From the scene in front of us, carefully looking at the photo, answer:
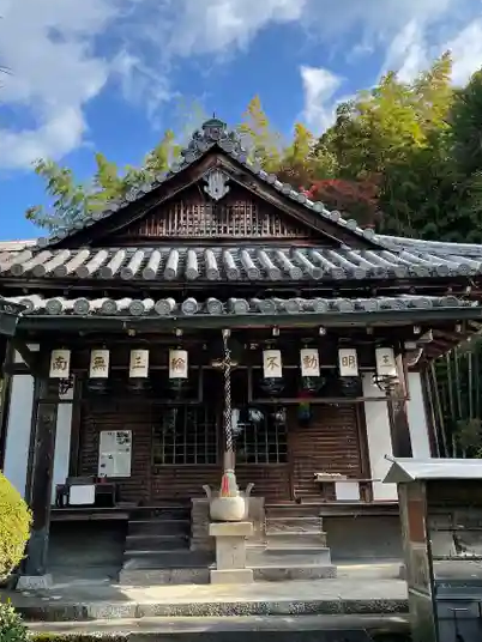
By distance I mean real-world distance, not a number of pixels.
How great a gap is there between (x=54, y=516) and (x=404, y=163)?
48.3 ft

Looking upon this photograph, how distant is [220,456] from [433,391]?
8.15 metres

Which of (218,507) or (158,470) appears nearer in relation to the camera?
(218,507)

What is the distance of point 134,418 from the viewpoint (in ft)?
29.1

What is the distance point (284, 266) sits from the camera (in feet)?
29.2

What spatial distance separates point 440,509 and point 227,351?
313 cm

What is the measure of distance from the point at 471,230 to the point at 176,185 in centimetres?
1018

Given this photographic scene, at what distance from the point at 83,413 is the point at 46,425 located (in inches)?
65.0

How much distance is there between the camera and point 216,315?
690cm

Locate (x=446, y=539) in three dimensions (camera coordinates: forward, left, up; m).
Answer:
(4.94, -1.62, -1.73)

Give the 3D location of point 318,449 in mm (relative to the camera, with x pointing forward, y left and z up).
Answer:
(8996, -1128, -1879)

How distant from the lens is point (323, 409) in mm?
9125

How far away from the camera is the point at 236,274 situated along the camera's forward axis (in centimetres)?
846

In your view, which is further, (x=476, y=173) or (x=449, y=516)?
(x=449, y=516)

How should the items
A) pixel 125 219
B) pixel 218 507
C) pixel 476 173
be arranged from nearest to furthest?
pixel 476 173
pixel 218 507
pixel 125 219

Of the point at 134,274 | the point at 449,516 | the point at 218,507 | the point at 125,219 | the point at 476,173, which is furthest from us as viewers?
the point at 125,219

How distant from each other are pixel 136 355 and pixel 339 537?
12.8 ft

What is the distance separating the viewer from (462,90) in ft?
13.2

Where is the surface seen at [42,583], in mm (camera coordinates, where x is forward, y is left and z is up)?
(6675, 2169, -2866)

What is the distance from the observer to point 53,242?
9918mm

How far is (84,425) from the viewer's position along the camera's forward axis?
886 centimetres

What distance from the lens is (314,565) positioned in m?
7.37

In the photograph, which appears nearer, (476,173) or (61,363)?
(476,173)
